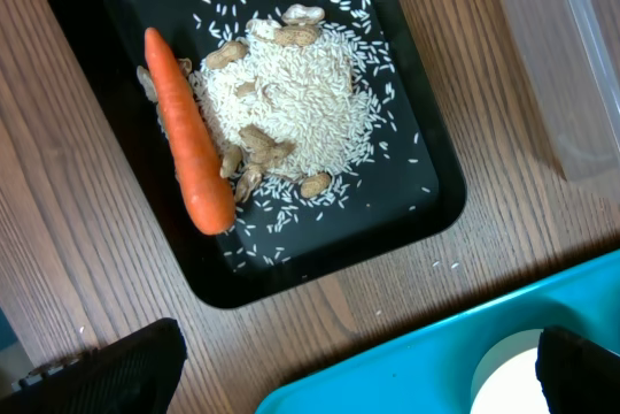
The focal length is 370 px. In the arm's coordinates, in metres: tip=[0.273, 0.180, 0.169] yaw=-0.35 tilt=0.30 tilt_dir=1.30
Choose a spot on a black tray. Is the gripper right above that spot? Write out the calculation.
Black tray: at (366, 229)
Where the gripper would land: (366, 218)
Gap right in the picture ≈ 0.001 m
Gap up in the picture ≈ -0.008 m
Picture right, in the arm's axes = (cos(yaw), sin(yaw)) = (cos(-0.35), sin(-0.35)) = (0.939, -0.343)
Picture up, in the arm's axes = (-sin(yaw), cos(yaw)) = (0.343, 0.939)
Move = gap right × picture right + gap up × picture up = 0.001 × (0.939, -0.343) + (-0.008) × (0.343, 0.939) = (-0.002, -0.008) m
Target = tip + move = (0.273, 0.180) + (-0.002, -0.008) = (0.271, 0.172) m
Length of the move = √((-0.002)² + (-0.008)²) = 0.008 m
Lined up (within 0.02 m)? 0.008 < 0.02, so yes
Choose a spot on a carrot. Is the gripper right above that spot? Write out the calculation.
Carrot: at (206, 189)
Where the gripper would land: (366, 218)
Gap right in the picture ≈ -0.103 m
Gap up in the picture ≈ 0.022 m
Picture right, in the arm's axes = (cos(yaw), sin(yaw)) = (cos(-0.35), sin(-0.35)) = (0.939, -0.343)
Picture up, in the arm's axes = (-sin(yaw), cos(yaw)) = (0.343, 0.939)
Move = gap right × picture right + gap up × picture up = -0.103 × (0.939, -0.343) + 0.022 × (0.343, 0.939) = (-0.089, 0.056) m
Target = tip + move = (0.273, 0.180) + (-0.089, 0.056) = (0.184, 0.236) m
Length of the move = √((-0.089)² + 0.056²) = 0.105 m
Lined up (within 0.02 m)? 0.105 ≥ 0.02, so no
